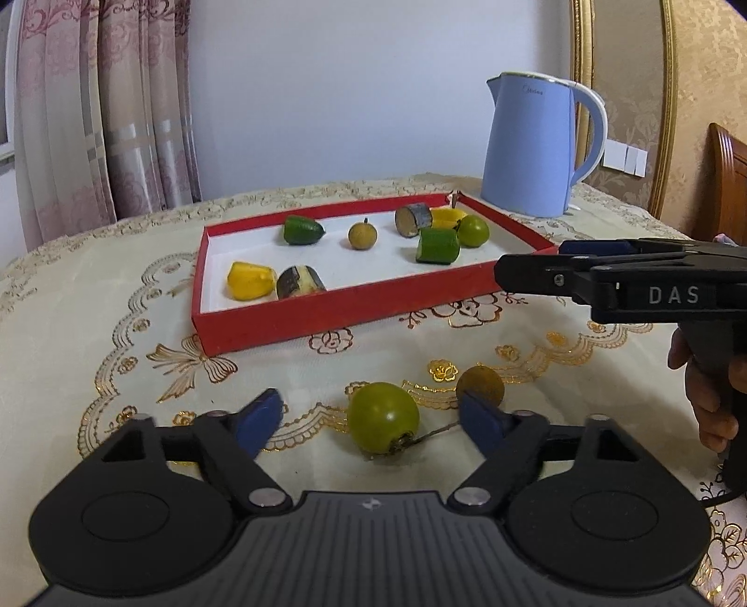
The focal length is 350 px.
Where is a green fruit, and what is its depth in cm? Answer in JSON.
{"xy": [382, 413], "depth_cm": 15.5}
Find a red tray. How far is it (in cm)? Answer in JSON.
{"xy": [227, 325], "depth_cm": 21.2}
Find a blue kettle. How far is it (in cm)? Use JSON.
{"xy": [530, 173], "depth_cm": 47.2}
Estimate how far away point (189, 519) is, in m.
0.049
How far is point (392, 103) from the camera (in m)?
0.993
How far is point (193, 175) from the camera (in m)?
1.094
